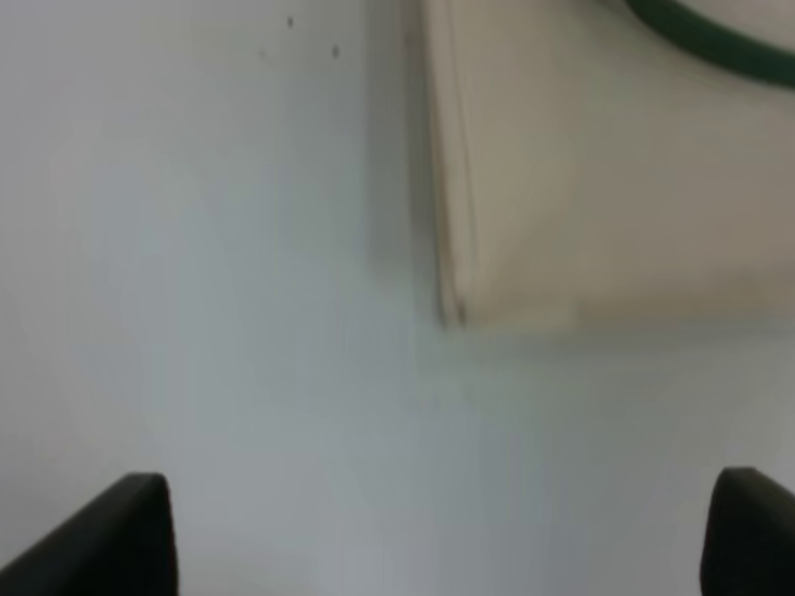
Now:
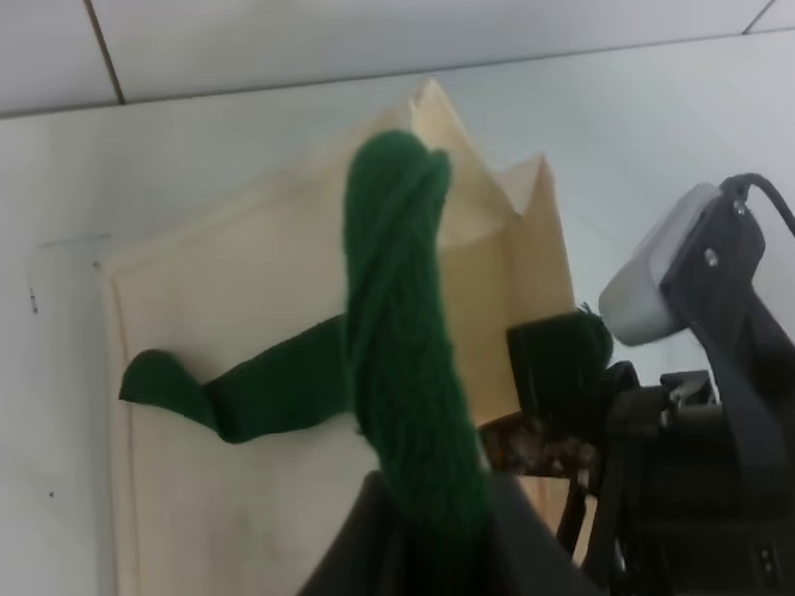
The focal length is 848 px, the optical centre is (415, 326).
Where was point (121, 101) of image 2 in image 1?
out of view
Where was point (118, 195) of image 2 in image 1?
out of view
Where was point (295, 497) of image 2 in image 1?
out of view
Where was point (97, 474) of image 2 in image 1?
out of view
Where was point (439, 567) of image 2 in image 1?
moved
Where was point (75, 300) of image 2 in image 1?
out of view
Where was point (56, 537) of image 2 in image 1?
out of view
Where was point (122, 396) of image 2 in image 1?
out of view
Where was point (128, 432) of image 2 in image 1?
out of view
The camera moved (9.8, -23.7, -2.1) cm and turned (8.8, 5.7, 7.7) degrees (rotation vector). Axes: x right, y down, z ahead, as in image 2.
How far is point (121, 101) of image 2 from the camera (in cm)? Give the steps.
Match in image 1: out of view, so can't triangulate
Depth ≈ 50.1 cm
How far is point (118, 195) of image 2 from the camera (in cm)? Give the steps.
Match in image 1: out of view, so can't triangulate
Depth ≈ 48.9 cm
